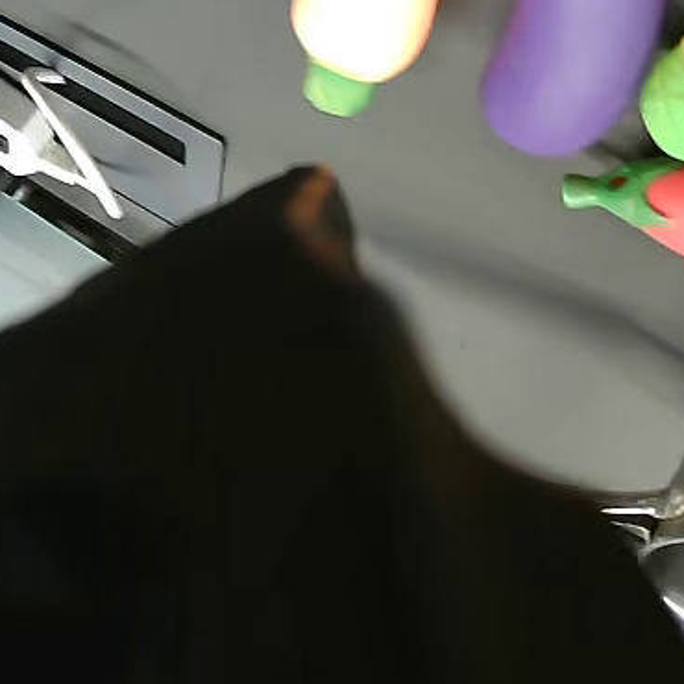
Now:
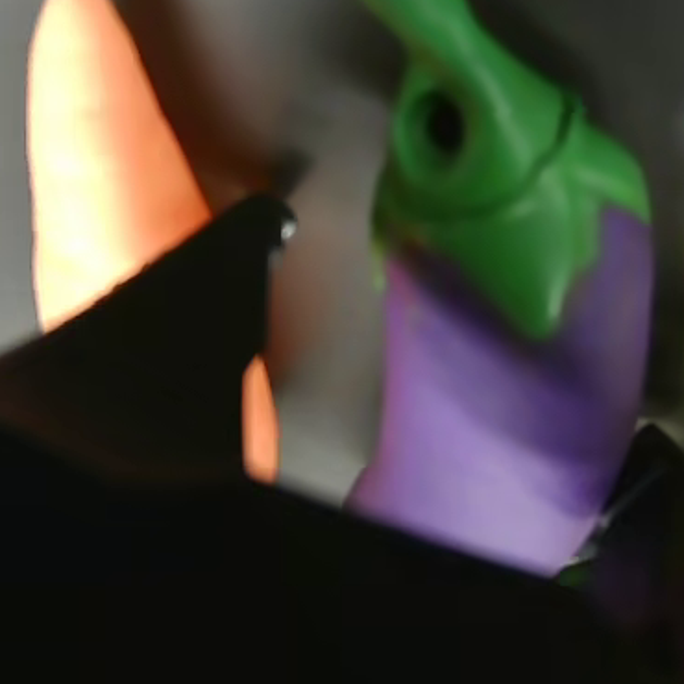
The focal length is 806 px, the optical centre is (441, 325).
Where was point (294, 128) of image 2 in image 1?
out of view
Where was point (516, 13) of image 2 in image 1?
out of view
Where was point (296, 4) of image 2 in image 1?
out of view
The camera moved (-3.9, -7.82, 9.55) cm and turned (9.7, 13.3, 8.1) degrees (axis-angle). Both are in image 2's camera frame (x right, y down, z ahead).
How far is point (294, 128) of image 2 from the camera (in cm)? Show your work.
Match in image 1: out of view, so can't triangulate
Estimated depth ≈ 11.9 cm
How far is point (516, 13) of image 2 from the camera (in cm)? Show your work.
Match in image 1: out of view, so can't triangulate
Estimated depth ≈ 9.9 cm
